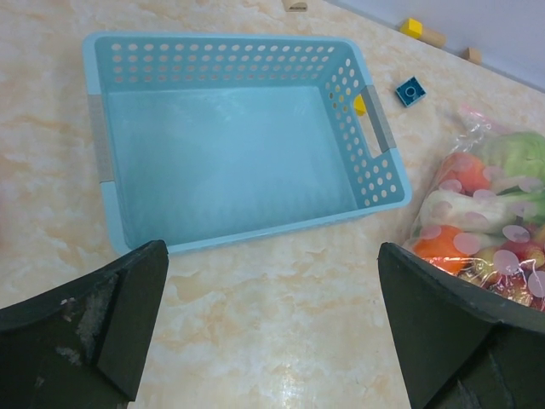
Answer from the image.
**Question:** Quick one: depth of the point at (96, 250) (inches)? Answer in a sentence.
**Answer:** Looking through the camera, the point at (96, 250) is about 13.7 in away.

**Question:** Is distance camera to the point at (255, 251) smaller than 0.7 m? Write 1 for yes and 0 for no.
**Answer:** 1

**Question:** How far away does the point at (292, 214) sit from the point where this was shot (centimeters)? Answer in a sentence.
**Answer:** The distance from the camera to the point at (292, 214) is 42.6 cm.

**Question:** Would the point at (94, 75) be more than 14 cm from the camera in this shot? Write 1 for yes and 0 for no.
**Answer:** 1

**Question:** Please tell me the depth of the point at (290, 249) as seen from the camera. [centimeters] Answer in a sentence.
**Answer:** Seen from the camera, the point at (290, 249) lies at a depth of 41.5 cm.

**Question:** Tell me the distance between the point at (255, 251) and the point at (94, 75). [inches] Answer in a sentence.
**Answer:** The Euclidean distance from the point at (255, 251) to the point at (94, 75) measures 9.0 in.

